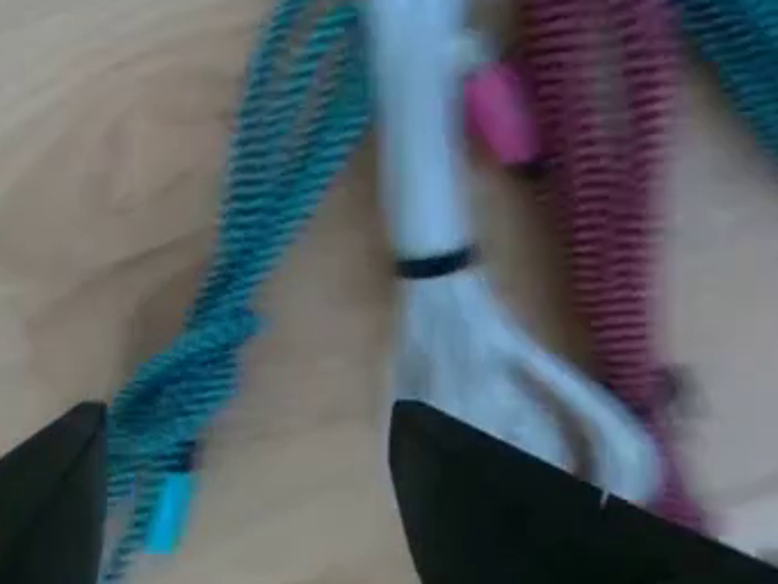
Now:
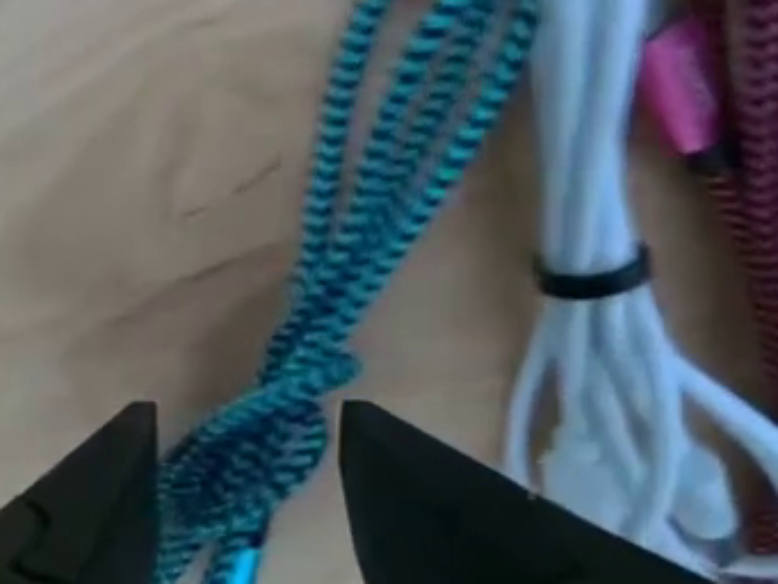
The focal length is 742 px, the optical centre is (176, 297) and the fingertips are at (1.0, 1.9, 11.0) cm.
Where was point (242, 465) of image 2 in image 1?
[167, 400]
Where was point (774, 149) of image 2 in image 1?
[569, 162]
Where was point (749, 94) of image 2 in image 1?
[551, 120]
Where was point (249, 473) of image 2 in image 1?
[168, 407]
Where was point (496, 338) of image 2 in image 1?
[366, 303]
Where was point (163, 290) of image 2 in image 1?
[102, 274]
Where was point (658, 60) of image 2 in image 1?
[479, 94]
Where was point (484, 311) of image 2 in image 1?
[355, 282]
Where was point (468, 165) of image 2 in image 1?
[338, 173]
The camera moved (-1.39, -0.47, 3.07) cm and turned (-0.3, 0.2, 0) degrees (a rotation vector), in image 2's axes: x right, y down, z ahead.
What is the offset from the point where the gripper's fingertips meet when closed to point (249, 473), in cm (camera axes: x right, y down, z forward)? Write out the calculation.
In image 1: (168, 407)
Lens distortion: small
With the camera's turn undone = (168, 407) rotated by (0.3, -0.2, 0) degrees = (165, 403)
Shift in x = 165 - 249 = -84 px
Pixels from centre = 165 - 176 = -11 px
Depth = (focal length * move right - pixels from centre * move ahead) / shift = (742 * (-1.39) - (-11) * 3.07) / (-84) = (-1031.38 - (-33.77)) / (-84) = -997.61 / (-84) = 11.9 cm
Right of the camera = (x - centre x) * depth / focal length = (249 - 176) * 11.9 / 742 = 1.2 cm
Down from the camera = (y - centre y) * depth / focal length = (473 - 297) * 11.9 / 742 = 2.8 cm
From the fingertips = (right, down, depth) - fingertips = (1.2, 2.8, 11.9) - (1.0, 1.9, 11.0) = (0.2, 0.9, 0.9) cm
Between the fingers? maybe
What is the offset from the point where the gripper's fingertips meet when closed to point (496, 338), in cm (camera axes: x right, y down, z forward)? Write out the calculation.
In image 1: (366, 303)
Lens distortion: small
With the camera's turn undone = (366, 303) rotated by (0.3, -0.2, 0) degrees = (363, 299)
Shift in x = 363 - 496 = -133 px
Pixels from centre = 363 - 176 = 187 px
Depth = (focal length * move right - pixels from centre * move ahead) / shift = (742 * (-1.39) - 187 * 3.07) / (-133) = (-1031.38 - 574.09) / (-133) = -1605.47 / (-133) = 12.1 cm
Right of the camera = (x - centre x) * depth / focal length = (496 - 176) * 12.1 / 742 = 5.2 cm
Down from the camera = (y - centre y) * depth / focal length = (338 - 297) * 12.1 / 742 = 0.7 cm
From the fingertips = (right, down, depth) - fingertips = (5.2, 0.7, 12.1) - (1.0, 1.9, 11.0) = (4.2, -1.2, 1.1) cm
Between the fingers? maybe
